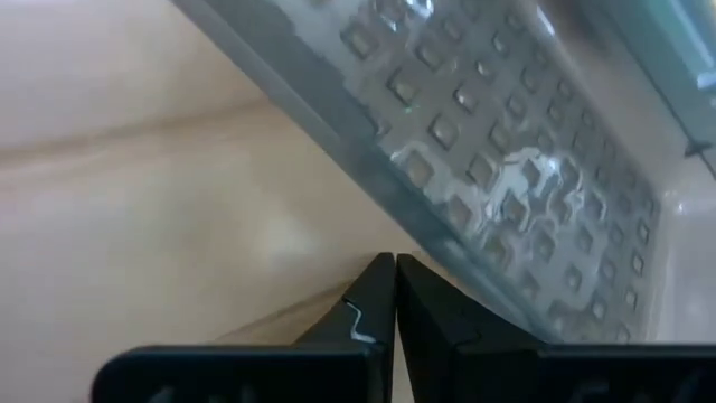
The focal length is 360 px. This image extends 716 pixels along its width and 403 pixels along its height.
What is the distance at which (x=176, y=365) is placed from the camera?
3.5cm

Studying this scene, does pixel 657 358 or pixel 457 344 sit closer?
pixel 657 358

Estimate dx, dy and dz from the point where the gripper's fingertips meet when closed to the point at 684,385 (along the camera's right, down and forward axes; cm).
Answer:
(2.2, -0.1, -7.4)

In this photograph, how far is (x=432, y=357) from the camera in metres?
0.07

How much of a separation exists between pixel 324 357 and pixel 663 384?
0.111 feet

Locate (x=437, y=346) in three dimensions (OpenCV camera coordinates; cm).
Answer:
(1.4, 2.5, 6.4)

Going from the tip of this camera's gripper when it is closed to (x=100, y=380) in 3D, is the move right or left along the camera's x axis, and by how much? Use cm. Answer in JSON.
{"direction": "left", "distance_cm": 3.6}

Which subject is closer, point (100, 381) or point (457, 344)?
point (100, 381)

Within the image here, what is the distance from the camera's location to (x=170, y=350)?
0.04 m

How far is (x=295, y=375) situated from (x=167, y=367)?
1.2 cm

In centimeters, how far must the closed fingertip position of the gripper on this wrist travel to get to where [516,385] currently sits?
7.1

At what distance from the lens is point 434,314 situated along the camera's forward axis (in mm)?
68

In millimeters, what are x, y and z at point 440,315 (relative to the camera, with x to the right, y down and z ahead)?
(15, 21, 68)

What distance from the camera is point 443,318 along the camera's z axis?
0.07m

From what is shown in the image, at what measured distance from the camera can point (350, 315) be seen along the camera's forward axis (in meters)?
0.07

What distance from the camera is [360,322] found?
0.213 feet

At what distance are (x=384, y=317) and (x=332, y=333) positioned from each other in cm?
1.1

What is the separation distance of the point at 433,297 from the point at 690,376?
44mm

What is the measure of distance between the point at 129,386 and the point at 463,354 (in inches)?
1.68

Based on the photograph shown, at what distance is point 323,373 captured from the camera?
1.38 inches

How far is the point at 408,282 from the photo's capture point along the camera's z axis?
84 millimetres

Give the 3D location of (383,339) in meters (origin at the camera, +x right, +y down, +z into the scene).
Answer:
(0.004, 0.022, 0.060)
